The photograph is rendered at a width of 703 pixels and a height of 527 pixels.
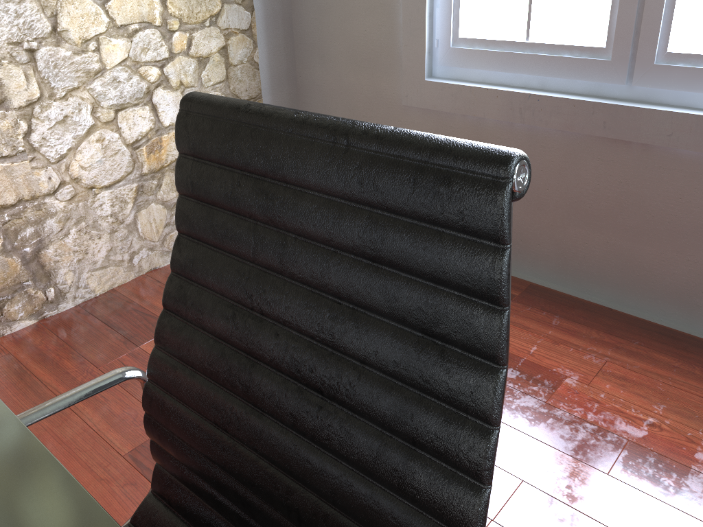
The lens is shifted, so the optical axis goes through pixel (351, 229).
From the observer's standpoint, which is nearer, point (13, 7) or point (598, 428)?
point (598, 428)

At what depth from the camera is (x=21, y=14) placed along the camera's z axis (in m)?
1.88

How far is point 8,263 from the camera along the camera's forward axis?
80.1 inches

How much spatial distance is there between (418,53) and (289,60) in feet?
2.30

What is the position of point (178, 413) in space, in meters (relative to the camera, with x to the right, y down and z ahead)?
(-0.22, 0.23, 0.76)

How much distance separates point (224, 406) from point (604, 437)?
1.22 meters

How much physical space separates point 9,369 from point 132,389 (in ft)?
1.45

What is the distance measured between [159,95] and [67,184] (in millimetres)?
471

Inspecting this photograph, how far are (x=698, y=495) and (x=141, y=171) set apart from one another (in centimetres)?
203

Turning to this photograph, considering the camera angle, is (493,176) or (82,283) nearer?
(493,176)

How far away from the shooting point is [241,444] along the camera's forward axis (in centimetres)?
69

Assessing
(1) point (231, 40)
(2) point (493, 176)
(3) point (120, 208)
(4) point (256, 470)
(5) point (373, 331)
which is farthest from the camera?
(1) point (231, 40)

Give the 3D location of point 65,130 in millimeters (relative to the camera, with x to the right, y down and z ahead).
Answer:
(-971, -336, 2064)

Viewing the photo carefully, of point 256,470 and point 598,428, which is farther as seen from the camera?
point 598,428

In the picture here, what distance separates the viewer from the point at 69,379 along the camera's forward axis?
6.09 feet

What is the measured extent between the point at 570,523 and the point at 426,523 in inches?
38.5

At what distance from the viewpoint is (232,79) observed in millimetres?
2535

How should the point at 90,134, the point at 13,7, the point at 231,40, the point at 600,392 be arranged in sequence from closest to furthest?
1. the point at 600,392
2. the point at 13,7
3. the point at 90,134
4. the point at 231,40

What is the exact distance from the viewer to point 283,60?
2.74 m

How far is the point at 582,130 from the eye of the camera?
2014mm

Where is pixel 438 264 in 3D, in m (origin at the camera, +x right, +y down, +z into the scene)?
(0.07, 0.03, 0.51)

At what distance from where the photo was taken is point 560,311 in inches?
82.5

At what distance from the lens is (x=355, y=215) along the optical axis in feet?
1.82
